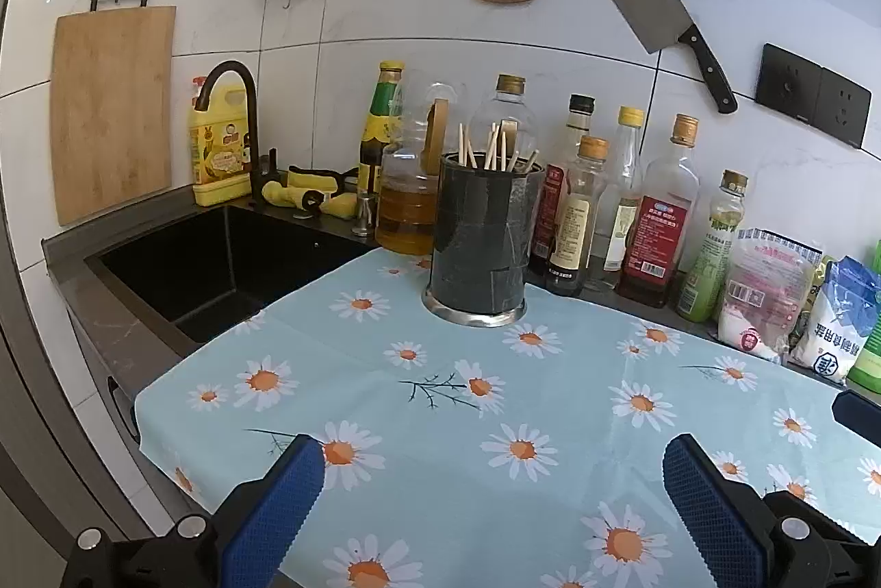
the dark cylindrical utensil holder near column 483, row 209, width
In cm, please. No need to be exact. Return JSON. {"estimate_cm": 10}
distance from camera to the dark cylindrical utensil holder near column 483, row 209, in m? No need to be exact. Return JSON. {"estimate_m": 0.39}
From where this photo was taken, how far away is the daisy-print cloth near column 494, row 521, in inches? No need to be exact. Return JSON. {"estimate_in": 10}
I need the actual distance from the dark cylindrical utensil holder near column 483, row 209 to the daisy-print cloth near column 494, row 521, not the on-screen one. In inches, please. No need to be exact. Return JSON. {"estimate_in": 11}
